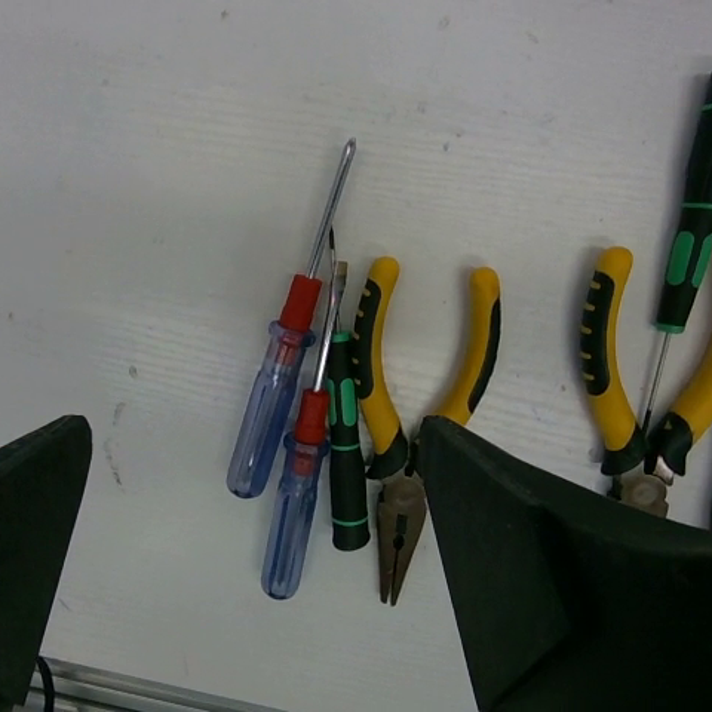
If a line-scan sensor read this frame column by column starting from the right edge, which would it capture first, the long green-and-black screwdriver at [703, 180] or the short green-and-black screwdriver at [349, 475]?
The long green-and-black screwdriver
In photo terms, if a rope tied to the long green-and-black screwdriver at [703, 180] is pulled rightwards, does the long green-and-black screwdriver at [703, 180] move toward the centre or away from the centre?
Away from the centre
